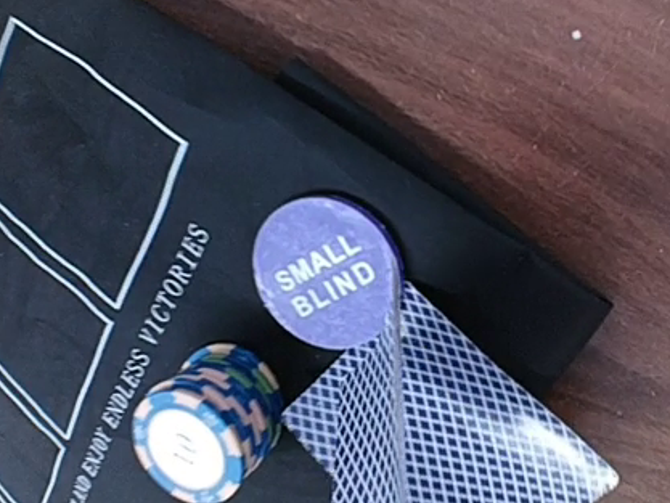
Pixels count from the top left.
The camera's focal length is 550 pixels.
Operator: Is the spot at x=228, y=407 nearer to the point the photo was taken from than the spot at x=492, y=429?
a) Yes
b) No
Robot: b
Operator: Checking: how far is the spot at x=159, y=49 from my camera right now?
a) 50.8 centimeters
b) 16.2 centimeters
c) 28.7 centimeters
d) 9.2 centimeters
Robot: b
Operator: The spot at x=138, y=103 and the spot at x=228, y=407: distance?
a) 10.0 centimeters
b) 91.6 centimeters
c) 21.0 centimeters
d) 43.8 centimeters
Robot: a
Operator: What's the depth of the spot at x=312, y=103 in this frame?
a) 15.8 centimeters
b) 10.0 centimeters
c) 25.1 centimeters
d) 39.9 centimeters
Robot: a
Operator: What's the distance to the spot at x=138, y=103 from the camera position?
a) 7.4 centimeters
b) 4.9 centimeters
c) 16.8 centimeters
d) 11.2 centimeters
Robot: c
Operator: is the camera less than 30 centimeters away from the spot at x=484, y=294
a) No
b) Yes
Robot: b
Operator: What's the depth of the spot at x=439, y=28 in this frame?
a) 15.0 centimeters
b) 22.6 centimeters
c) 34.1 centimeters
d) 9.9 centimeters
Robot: a
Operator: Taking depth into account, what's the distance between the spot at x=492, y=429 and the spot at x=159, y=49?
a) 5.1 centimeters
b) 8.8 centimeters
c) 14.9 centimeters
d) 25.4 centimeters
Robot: c
